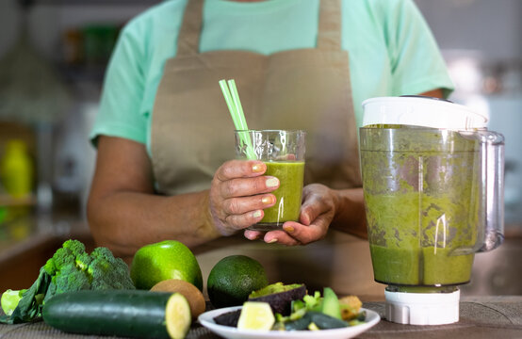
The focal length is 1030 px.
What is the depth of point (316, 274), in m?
1.53
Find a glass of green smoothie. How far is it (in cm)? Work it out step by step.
Pixel: (279, 168)
Edges: (269, 130), (286, 220)
Apparent size = sqrt((286 - 269)^2 + (220 - 130)^2) = 92 px
Real size: about 10.8 cm
Distance = focal length * real size / apparent size = 1030 * 10.8 / 92 = 120.9 cm
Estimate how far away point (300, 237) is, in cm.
122.8
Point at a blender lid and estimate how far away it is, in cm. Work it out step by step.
Pixel: (421, 113)
Edges: (363, 107), (487, 119)
Apparent size = sqrt((487 - 363)^2 + (119 - 107)^2) = 125 px
Real size: about 13.3 cm
Distance = focal length * real size / apparent size = 1030 * 13.3 / 125 = 109.6 cm
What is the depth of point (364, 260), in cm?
153.7
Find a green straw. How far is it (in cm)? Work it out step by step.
Pixel: (237, 114)
Edges: (223, 79), (252, 158)
Apparent size = sqrt((252 - 223)^2 + (158 - 79)^2) = 84 px
Real size: about 10.0 cm
Distance = focal length * real size / apparent size = 1030 * 10.0 / 84 = 122.6 cm
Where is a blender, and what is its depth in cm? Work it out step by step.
Pixel: (429, 201)
Edges: (429, 98), (429, 324)
Apparent size = 324 - 98 = 226 px
Real size: about 24.3 cm
Distance = focal length * real size / apparent size = 1030 * 24.3 / 226 = 110.7 cm
